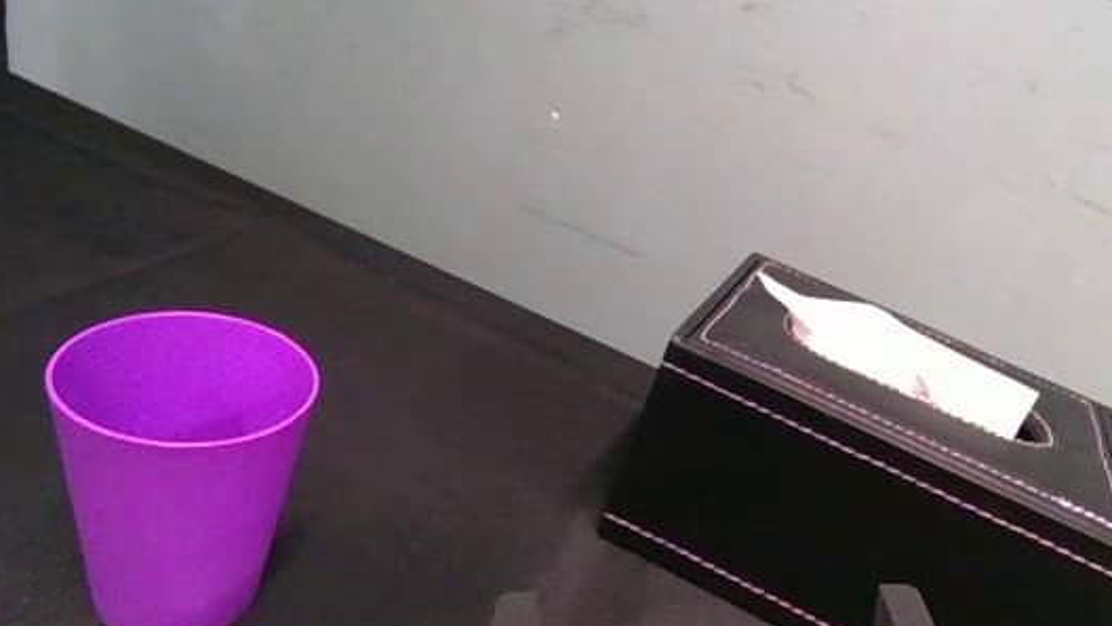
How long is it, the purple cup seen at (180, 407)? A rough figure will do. Probably 9 centimetres.
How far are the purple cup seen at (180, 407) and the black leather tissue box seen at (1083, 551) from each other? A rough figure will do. Around 29 centimetres, point to point.
